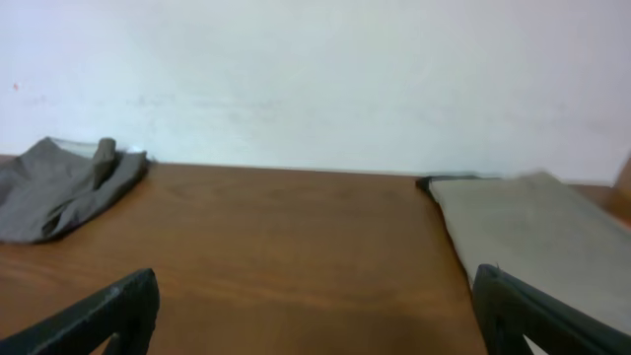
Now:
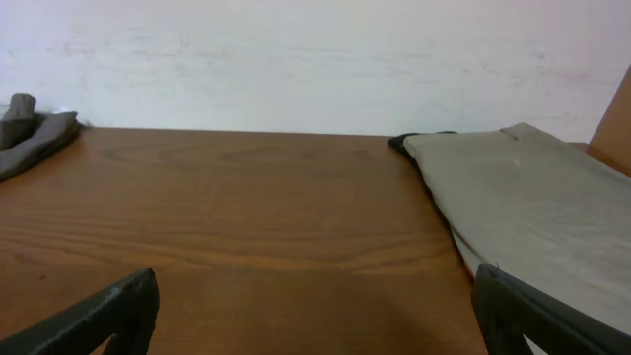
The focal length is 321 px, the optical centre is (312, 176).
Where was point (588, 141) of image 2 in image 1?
[612, 185]
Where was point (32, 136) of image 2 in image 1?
[113, 174]
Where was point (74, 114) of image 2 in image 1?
[145, 153]
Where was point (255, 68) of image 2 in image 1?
[298, 117]
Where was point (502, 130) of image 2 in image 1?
[521, 178]
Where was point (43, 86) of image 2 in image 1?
[121, 128]
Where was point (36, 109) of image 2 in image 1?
[116, 149]
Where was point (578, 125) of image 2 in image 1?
[599, 170]
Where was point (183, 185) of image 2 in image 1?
[239, 223]
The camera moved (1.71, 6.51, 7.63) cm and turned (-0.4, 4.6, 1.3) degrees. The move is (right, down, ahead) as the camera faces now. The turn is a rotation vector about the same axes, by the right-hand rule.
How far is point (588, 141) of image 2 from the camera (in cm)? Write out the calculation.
Same point in image 1: (612, 185)
Lens distortion: small
Corrected for the turn = (612, 185) rotated by (0.4, -4.6, -1.3) degrees = (567, 176)
Disparity in y = 176 − 141 = 35 px
Pixels from centre = 176 − 176 = 0 px
Depth = (focal length × move down − pixels from centre × move ahead) ÷ disparity = (321 × 6.51 − 0 × 7.63) ÷ 35 = (2089.71 − 0) ÷ 35 = 2089.71 ÷ 35 = 59.7 cm
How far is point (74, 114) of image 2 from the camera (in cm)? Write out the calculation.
Same point in image 1: (145, 153)
Lens distortion: small
Corrected for the turn = (145, 153) rotated by (0.4, -4.6, -1.3) degrees = (110, 154)
Disparity in y = 154 − 114 = 40 px
Pixels from centre = 154 − 176 = -22 px
Depth = (focal length × move down − pixels from centre × move ahead) ÷ disparity = (321 × 6.51 − (-22) × 7.63) ÷ 40 = (2089.71 − (-167.86)) ÷ 40 = 2257.57 ÷ 40 = 56.4 cm
